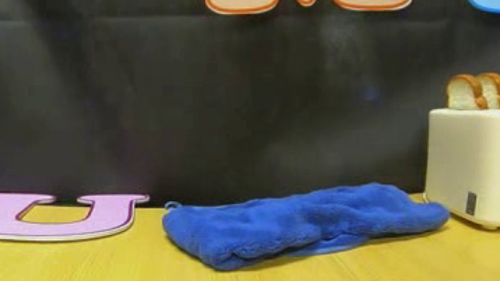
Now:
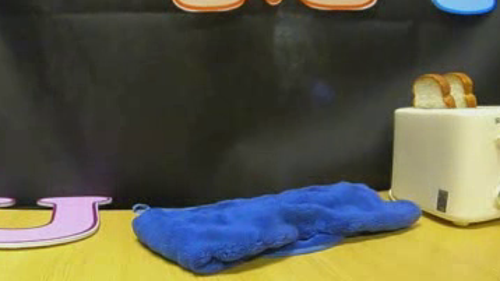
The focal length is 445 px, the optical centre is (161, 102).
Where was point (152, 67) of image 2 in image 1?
[189, 69]
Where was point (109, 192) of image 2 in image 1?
[147, 190]
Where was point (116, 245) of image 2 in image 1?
[145, 240]
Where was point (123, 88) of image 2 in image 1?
[161, 90]
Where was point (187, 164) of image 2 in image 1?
[223, 164]
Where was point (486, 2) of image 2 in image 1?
out of view
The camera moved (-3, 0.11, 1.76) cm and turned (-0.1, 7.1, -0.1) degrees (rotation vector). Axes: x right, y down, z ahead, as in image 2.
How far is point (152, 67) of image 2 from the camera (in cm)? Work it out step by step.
In image 1: (189, 69)
Lens distortion: small
Without the rotation = (189, 69) rotated by (0.1, -7.1, 0.1) degrees = (134, 68)
Disparity in x = 134 - 152 = -18 px
Pixels from centre = 134 - 161 = -27 px
Depth = (focal length * move right - pixels from centre * move ahead) / disparity = (445 * (-3) - (-27) * 1.76) / (-18) = (-1335 - (-47.52)) / (-18) = -1287.48 / (-18) = 71.5 cm
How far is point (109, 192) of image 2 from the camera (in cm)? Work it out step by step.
In image 1: (147, 190)
Lens distortion: too large to triangulate
Depth by eye ≈ 71.6 cm
